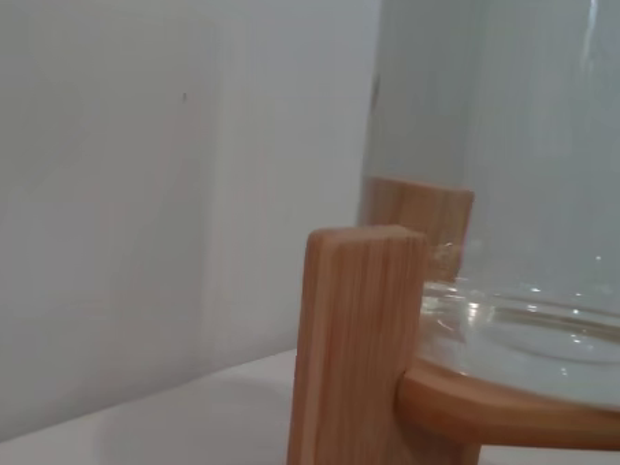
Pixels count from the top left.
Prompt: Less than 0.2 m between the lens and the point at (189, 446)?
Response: nope

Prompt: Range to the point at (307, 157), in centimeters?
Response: 52.7 cm

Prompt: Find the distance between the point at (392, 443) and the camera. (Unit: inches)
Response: 9.6 in

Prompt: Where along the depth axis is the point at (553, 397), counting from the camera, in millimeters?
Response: 231 mm

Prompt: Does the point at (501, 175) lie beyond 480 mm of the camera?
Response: nope

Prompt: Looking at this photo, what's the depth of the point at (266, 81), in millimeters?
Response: 481 mm

